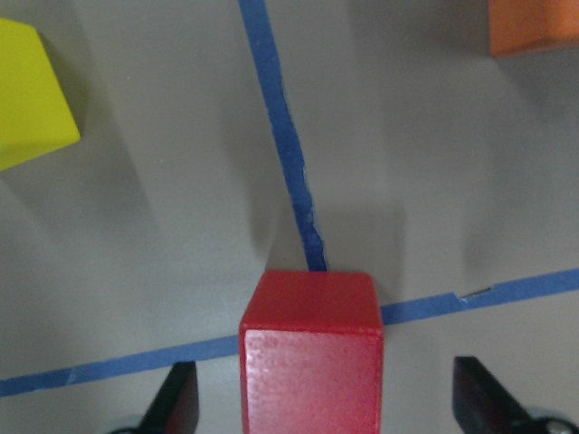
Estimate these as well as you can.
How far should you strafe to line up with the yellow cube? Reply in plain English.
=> The arm's lateral step to align the jaws with the yellow cube is 11 centimeters left.
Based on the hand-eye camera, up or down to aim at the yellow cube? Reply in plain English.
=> In the camera picture, the jaws need to travel toward the yellow cube by going up.
